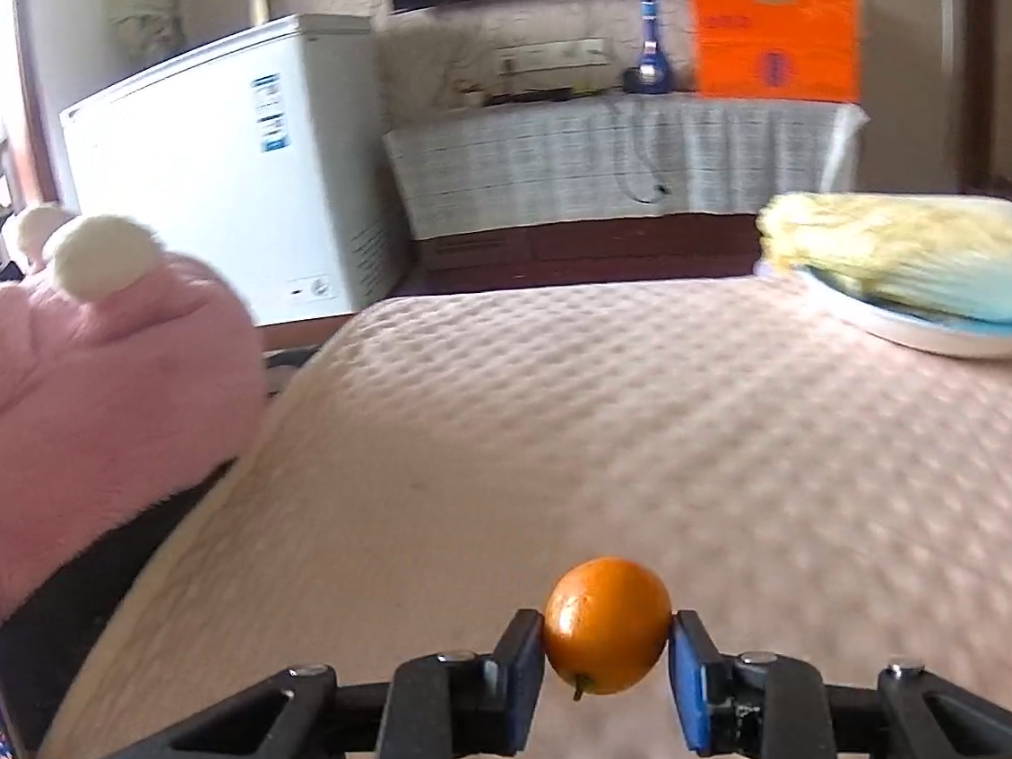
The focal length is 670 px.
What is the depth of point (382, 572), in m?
0.253
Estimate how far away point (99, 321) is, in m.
0.238
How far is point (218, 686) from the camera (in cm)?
20.5
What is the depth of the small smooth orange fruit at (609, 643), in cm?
15.2
